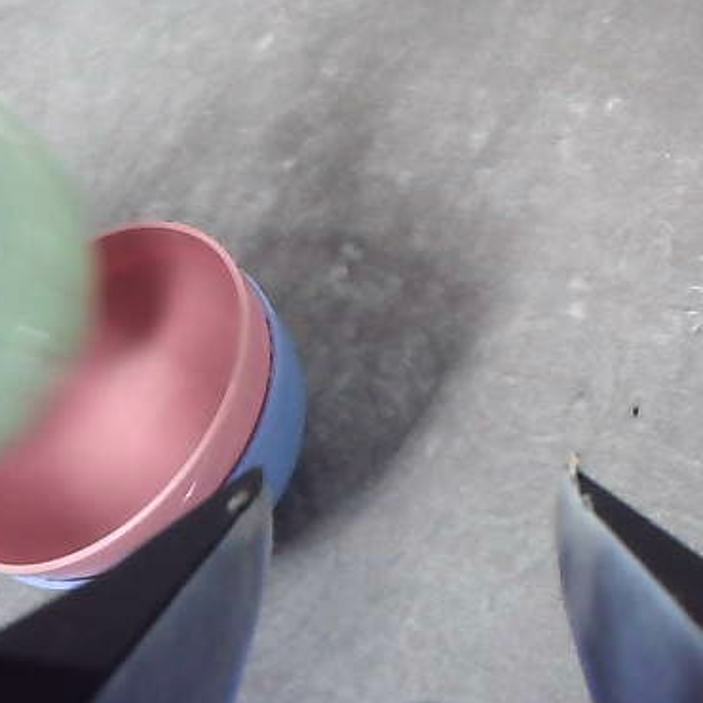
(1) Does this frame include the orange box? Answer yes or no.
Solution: no
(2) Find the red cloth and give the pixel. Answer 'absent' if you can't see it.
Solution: absent
